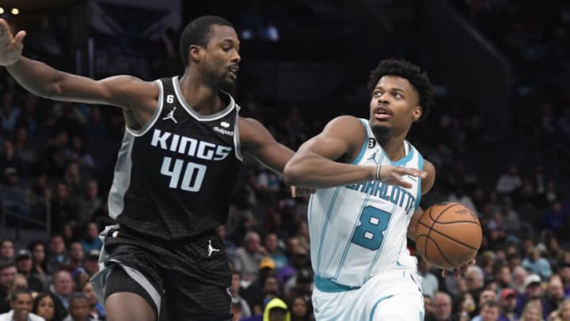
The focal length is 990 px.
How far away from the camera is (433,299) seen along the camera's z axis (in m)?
13.1

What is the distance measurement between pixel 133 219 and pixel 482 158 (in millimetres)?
16911

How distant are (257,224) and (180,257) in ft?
33.3

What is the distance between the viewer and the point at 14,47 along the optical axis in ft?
16.7

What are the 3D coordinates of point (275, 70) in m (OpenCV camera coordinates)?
(-0.21, -2.02, 22.41)

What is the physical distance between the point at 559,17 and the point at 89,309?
18.1 metres

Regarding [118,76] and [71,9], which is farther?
[71,9]

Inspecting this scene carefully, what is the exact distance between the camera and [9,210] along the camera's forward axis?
47.4 feet

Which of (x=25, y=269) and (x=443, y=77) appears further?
(x=443, y=77)

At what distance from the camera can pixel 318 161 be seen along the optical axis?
5766 mm

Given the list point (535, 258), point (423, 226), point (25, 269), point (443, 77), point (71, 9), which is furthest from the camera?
point (443, 77)

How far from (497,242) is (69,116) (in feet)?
24.3

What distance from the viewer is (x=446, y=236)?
21.2 ft

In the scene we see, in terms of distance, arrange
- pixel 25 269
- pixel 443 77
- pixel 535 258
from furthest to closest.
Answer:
1. pixel 443 77
2. pixel 535 258
3. pixel 25 269

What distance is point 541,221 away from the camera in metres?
18.9

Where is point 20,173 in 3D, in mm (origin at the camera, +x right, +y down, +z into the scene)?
(-3999, 204, 15062)

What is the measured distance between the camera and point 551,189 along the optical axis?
19797 millimetres

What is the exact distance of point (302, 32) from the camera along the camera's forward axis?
2370 cm

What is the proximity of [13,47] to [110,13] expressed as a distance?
50.1ft

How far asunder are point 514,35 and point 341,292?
19431 millimetres

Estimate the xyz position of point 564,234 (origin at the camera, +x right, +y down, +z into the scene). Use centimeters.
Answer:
(516, 136, 1839)

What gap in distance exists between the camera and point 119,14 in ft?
66.2

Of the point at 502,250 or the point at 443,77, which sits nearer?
the point at 502,250
